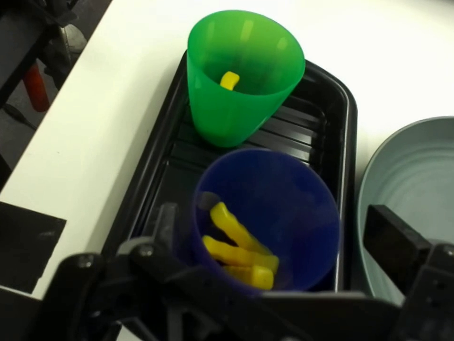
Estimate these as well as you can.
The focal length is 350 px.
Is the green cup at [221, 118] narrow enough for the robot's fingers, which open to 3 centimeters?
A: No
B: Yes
A

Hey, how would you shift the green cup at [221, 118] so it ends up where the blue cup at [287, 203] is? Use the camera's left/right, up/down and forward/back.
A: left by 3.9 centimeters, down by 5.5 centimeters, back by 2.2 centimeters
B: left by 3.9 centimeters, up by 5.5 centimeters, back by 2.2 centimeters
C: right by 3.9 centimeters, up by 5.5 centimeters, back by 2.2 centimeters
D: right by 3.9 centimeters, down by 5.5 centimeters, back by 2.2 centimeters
D

